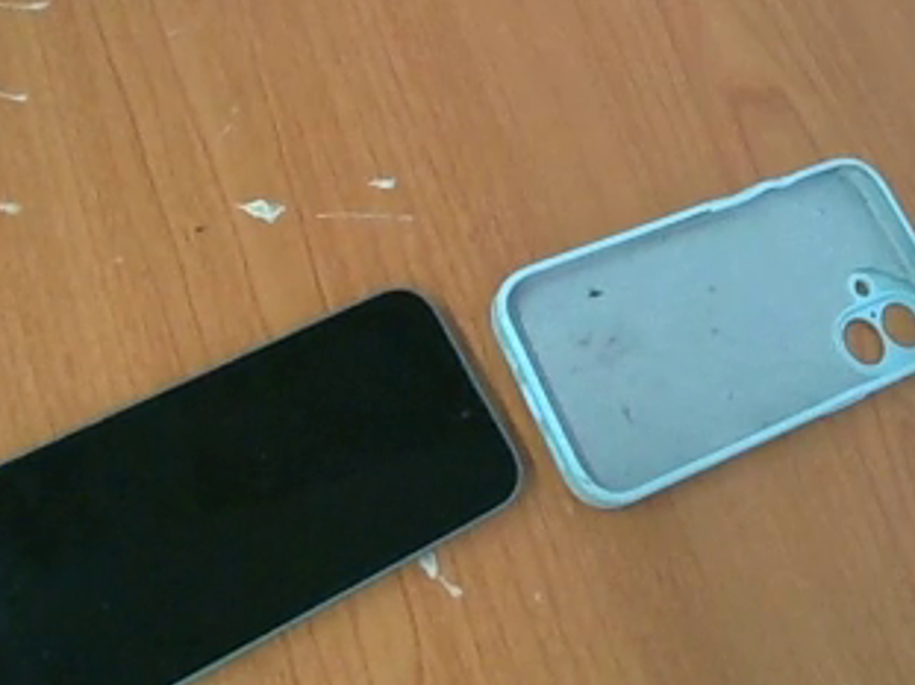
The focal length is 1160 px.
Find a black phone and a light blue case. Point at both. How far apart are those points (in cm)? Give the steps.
Black phone: at (136, 551), depth ≈ 29.5 cm
Light blue case: at (672, 345), depth ≈ 35.8 cm
Difference across the image ≈ 15.5 cm
Depth difference = 35.8 - 29.5 = 6.3 cm
Straight-line distance = √(difference across the image² + depth difference²) = √(15.5² + 6.3²) = 16.7 cm
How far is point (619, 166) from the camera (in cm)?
38.2
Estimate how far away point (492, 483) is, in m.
0.321
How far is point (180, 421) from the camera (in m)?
0.309
